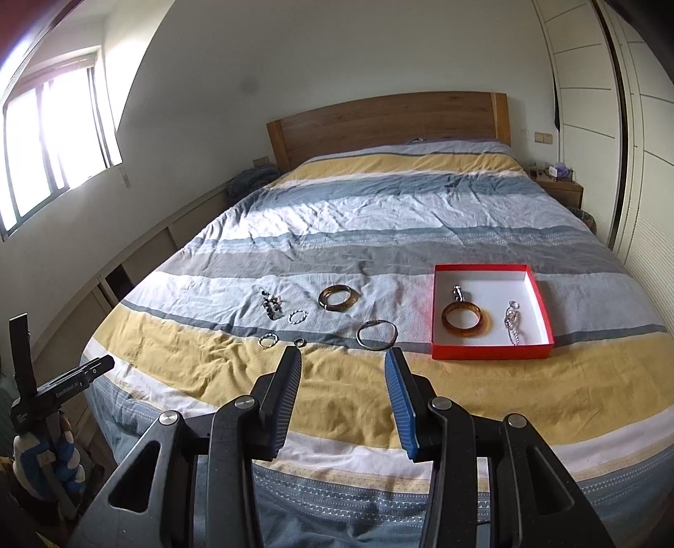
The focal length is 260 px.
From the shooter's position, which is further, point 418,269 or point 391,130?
point 391,130

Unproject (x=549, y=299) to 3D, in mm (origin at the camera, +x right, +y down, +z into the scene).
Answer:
(405, 24, 394)

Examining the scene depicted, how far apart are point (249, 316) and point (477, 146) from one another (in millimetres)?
1607

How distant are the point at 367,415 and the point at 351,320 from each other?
19.6cm

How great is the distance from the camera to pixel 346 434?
1.023 feet

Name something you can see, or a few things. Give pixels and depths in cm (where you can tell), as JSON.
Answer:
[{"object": "bed", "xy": [379, 219], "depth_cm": 85.4}, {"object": "chain", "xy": [513, 322]}, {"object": "thick bangle", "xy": [338, 297]}, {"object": "thin bracelet", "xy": [376, 334]}, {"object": "headboard", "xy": [388, 122], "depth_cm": 157.8}, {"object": "red shallow cardboard box", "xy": [490, 350], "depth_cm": 33.3}]

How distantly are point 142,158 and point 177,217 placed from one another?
21.11 inches

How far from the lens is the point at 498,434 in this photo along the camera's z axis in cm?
6.0

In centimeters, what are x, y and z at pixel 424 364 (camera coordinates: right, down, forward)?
(12.5, 11.9, 37.6)

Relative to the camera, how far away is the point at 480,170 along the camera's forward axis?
1.177 m

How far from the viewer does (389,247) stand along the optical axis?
0.678 m

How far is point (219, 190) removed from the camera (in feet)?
6.292

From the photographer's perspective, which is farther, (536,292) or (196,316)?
(196,316)

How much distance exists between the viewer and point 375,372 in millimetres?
381

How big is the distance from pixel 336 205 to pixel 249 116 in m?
1.545

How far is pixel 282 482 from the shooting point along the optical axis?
25.8cm

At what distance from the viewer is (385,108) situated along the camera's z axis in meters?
1.521
